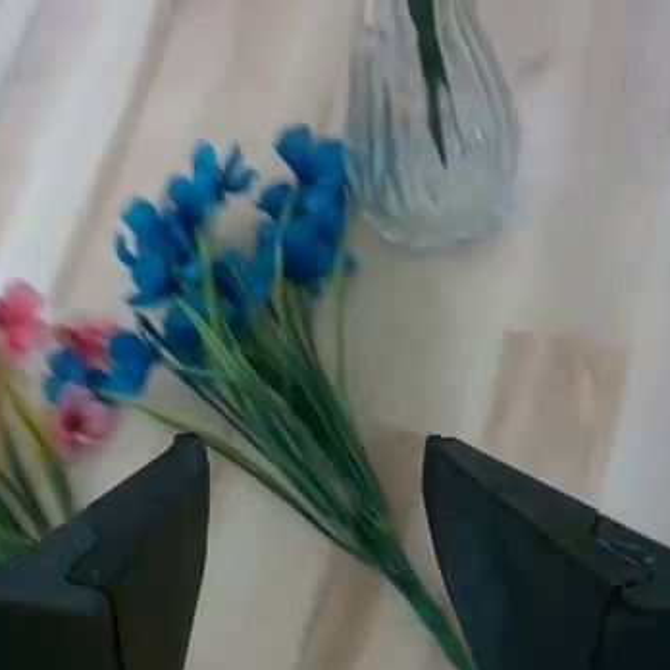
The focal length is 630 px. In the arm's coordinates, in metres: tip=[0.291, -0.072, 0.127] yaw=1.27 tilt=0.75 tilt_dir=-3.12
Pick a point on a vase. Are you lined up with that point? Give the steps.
Vase: at (434, 135)
Spot straight below the gripper: (392, 523)
Gap right in the image ~ 0.029 m
Gap up in the image ~ 0.128 m
Image right, in the arm's axes = (cos(yaw), sin(yaw)) = (cos(1.27), sin(1.27)) = (0.296, 0.955)
Image up, in the arm's axes = (-sin(yaw), cos(yaw)) = (-0.955, 0.296)
Move = gap right * image right + gap up * image up = 0.029 * (0.296, 0.955) + 0.128 * (-0.955, 0.296) = (-0.114, 0.066) m
New position = tip + move = (0.291, -0.072) + (-0.114, 0.066) = (0.177, -0.006) m
Length of the move = sqrt((-0.114)**2 + 0.066**2) = 0.132 m
Lined up (within 0.02 m)? 0.132 >= 0.02, so no
